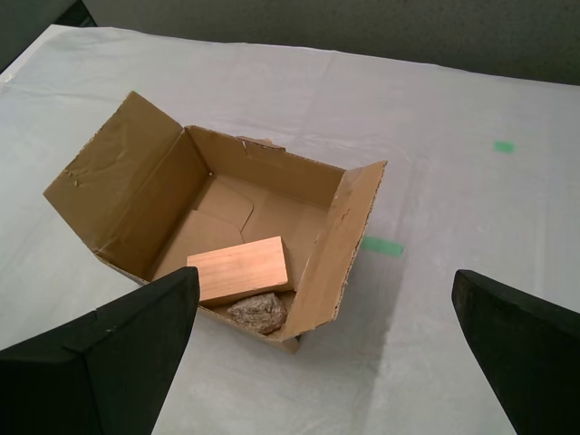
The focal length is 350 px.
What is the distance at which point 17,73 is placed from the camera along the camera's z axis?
741 mm

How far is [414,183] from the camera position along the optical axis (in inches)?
19.97

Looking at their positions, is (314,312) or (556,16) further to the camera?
(556,16)

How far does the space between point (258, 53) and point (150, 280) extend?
1.567ft

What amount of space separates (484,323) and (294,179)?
383 millimetres

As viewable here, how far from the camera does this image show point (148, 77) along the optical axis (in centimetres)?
69.0

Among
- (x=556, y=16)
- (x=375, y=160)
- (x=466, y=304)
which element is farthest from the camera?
(x=556, y=16)

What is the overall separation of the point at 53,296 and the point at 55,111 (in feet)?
1.283

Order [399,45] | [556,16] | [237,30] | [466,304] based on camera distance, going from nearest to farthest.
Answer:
[466,304] < [556,16] < [399,45] < [237,30]

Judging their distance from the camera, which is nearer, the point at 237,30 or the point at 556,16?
the point at 556,16

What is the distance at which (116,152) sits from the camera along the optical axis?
0.393m

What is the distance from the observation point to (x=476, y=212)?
1.563ft

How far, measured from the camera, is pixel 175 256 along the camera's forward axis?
479 mm

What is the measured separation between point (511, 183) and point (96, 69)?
798mm

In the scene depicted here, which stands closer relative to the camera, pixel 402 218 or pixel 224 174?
pixel 402 218

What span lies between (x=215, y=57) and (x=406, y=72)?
369 millimetres

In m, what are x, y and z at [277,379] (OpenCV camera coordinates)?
(-0.021, 0.182, 0.398)

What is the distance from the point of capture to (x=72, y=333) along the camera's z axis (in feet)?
0.211

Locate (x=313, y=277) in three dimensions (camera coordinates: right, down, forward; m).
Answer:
(0.016, 0.053, 0.323)

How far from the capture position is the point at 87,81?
706mm

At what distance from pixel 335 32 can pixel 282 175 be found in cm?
43.3

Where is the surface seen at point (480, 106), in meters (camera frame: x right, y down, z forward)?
(0.298, -0.182, 0.560)

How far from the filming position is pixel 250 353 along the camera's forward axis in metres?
0.415
